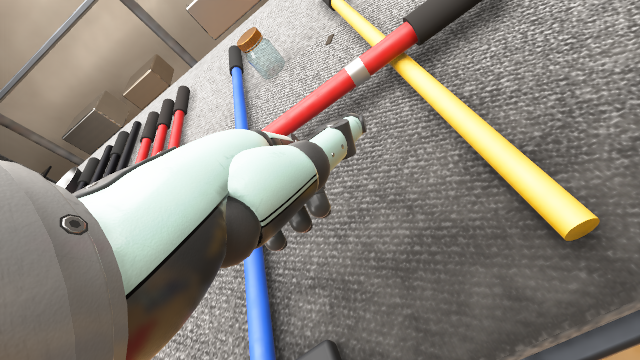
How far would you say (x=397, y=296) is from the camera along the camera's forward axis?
0.951ft

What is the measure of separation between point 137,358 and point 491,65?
435 mm

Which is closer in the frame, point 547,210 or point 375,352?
point 547,210

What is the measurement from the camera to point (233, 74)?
2.600ft

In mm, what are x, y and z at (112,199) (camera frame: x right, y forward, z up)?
(-44, 66, -4)

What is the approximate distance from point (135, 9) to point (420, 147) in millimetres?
1602

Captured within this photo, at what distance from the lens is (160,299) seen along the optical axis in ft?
0.198

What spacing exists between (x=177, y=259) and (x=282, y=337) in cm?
31.0

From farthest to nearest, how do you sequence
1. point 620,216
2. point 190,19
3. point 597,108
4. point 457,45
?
point 190,19
point 457,45
point 597,108
point 620,216

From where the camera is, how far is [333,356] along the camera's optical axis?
0.277 meters

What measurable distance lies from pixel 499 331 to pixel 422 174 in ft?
0.545

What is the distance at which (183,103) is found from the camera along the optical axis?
3.015 feet

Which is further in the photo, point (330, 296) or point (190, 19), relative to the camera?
point (190, 19)

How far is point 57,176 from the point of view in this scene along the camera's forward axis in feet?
7.659

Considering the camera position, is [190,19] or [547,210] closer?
[547,210]

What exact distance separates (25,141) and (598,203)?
9.550ft

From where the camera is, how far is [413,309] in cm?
27.6

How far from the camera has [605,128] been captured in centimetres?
26.9

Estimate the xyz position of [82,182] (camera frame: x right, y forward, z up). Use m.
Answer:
(-0.810, 1.060, -0.009)

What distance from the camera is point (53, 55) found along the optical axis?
182.1cm

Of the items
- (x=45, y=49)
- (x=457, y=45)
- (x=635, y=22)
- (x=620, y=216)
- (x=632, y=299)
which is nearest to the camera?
(x=632, y=299)

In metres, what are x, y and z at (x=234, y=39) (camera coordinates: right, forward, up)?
(-0.290, 1.054, 0.477)

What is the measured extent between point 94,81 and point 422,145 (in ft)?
7.531
